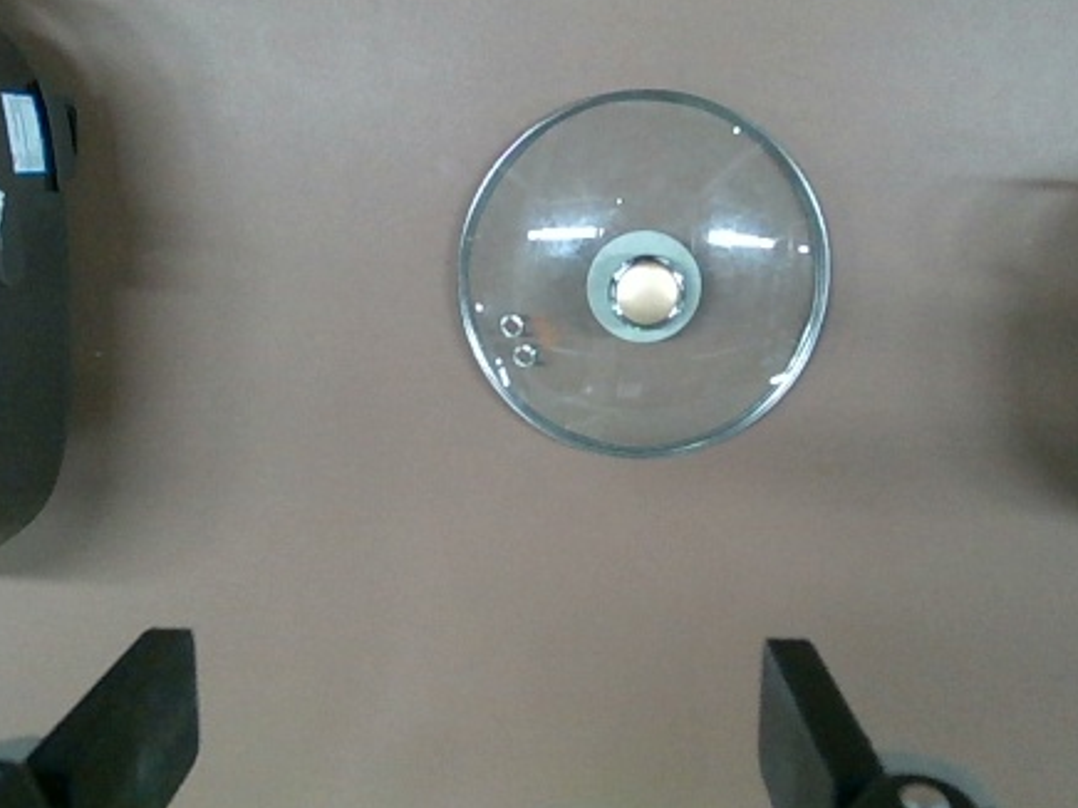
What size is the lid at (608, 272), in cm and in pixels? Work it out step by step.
True size ≈ 24.1 cm
Edge pixels: (459, 272), (828, 272)
Size in the image = 828 - 459 = 369 px
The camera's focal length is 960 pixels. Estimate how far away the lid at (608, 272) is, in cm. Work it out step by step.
Distance from the camera = focal length * true size / size in the image = 960 * 24.1 / 369 = 62.7 cm
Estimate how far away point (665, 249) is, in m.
0.59
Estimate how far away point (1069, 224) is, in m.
0.62
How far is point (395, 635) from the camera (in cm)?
68.3
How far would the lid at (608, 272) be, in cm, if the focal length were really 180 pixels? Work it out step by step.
Distance from the camera = focal length * true size / size in the image = 180 * 24.1 / 369 = 11.8 cm
